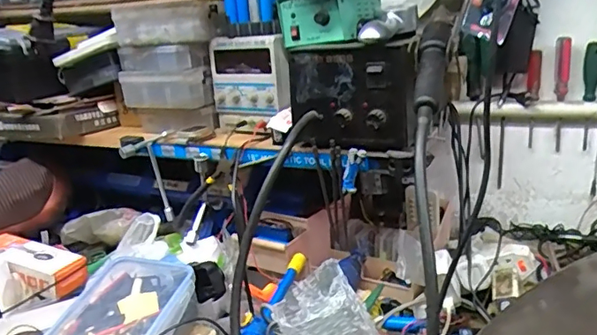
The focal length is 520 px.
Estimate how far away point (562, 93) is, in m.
0.776
